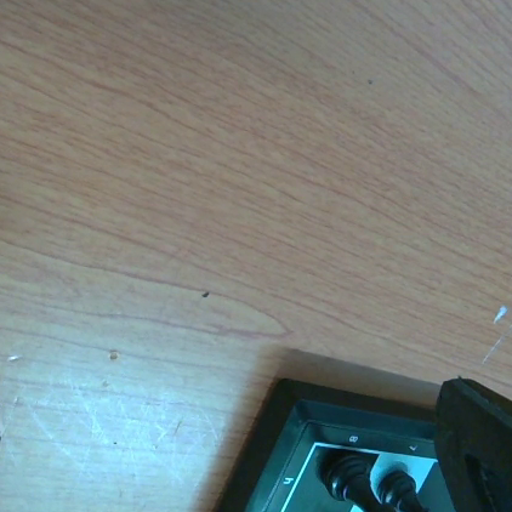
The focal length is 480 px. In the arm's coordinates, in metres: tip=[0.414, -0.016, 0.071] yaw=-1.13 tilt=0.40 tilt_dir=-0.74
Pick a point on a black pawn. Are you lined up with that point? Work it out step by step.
Black pawn: at (397, 489)
Spot straight below the gripper: (150, 301)
Gap right in the picture ≈ 0.088 m
Gap up in the picture ≈ -0.085 m
Picture right, in the arm's axes = (cos(yaw), sin(yaw)) = (cos(-1.13), sin(-1.13)) = (0.427, -0.904)
Picture up, in the arm's axes = (-sin(yaw), cos(yaw)) = (0.904, 0.427)
Move = gap right * picture right + gap up * picture up = 0.088 * (0.427, -0.904) + (-0.085) * (0.904, 0.427) = (-0.039, -0.116) m
Target = tip + move = (0.414, -0.016) + (-0.039, -0.116) = (0.375, -0.132) m
Length of the move = sqrt((-0.039)^2 + (-0.116)^2) = 0.122 m
Lined up (within 0.02 m)? 0.122 >= 0.02, so no
